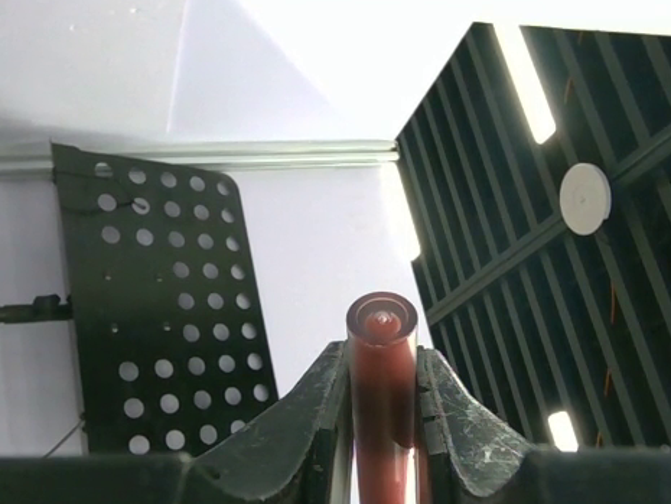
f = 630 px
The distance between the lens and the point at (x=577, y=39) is 212.9 cm.
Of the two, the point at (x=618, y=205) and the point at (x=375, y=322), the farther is the point at (x=618, y=205).
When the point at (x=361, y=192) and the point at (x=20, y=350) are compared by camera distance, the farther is the point at (x=361, y=192).
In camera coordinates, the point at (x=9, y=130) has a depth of 81.0 cm.
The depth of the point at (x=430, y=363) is 12.3 cm.
